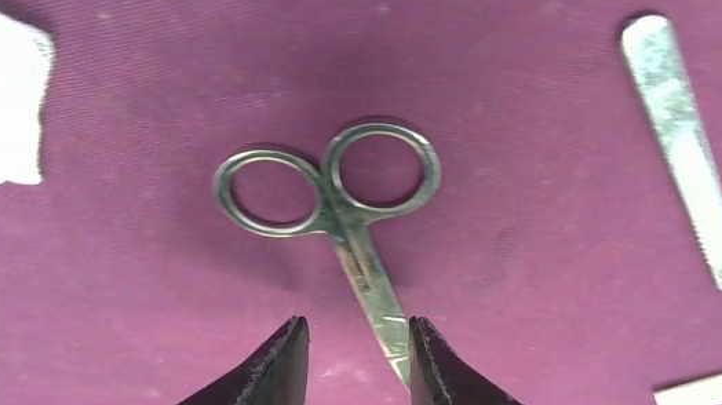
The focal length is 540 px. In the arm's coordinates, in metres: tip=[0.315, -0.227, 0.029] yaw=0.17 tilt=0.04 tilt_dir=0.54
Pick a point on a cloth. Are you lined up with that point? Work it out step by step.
Cloth: at (102, 291)
Going straight down, the gripper lands at: (359, 291)
Offset right in the image ≈ -0.073 m
Offset up in the image ≈ 0.002 m
Image right, in the arm's axes = (cos(yaw), sin(yaw)) = (cos(0.17), sin(0.17)) = (0.986, 0.169)
Image up, in the arm's axes = (-sin(yaw), cos(yaw)) = (-0.169, 0.986)
Move = offset right × image right + offset up × image up = -0.073 × (0.986, 0.169) + 0.002 × (-0.169, 0.986) = (-0.072, -0.010) m
Goal = tip + move = (0.315, -0.227) + (-0.072, -0.010) = (0.243, -0.237) m
Distance to move = √((-0.072)² + (-0.010)²) = 0.073 m
Lined up (within 0.02 m)? 0.073 ≥ 0.02, so no
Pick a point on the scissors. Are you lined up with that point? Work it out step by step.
Scissors: at (342, 216)
Going straight down, the gripper lands at: (359, 291)
Offset right in the image ≈ -0.003 m
Offset up in the image ≈ 0.031 m
Image right, in the arm's axes = (cos(yaw), sin(yaw)) = (cos(0.17), sin(0.17)) = (0.986, 0.169)
Image up, in the arm's axes = (-sin(yaw), cos(yaw)) = (-0.169, 0.986)
Move = offset right × image right + offset up × image up = -0.003 × (0.986, 0.169) + 0.031 × (-0.169, 0.986) = (-0.008, 0.030) m
Goal = tip + move = (0.315, -0.227) + (-0.008, 0.030) = (0.307, -0.197) m
Distance to move = √((-0.008)² + 0.030²) = 0.031 m
Lined up (within 0.02 m)? 0.031 ≥ 0.02, so no
